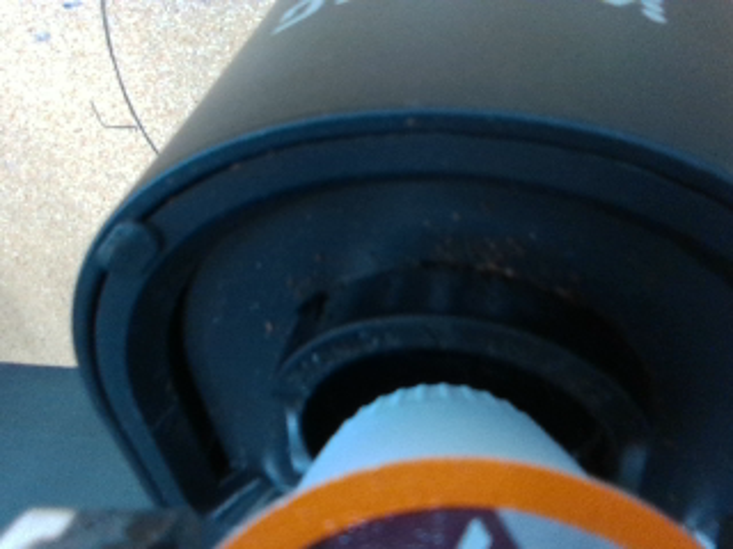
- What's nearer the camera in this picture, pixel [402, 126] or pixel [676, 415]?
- pixel [402, 126]
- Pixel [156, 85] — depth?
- 0.401 meters
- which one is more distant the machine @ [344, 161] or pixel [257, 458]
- pixel [257, 458]
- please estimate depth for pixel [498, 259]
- 0.092 meters
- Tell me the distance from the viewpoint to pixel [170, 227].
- 0.088 meters
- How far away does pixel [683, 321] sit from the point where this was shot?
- 0.092 meters
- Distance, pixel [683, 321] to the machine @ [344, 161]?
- 0.050 meters
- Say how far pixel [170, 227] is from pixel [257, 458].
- 0.066 meters
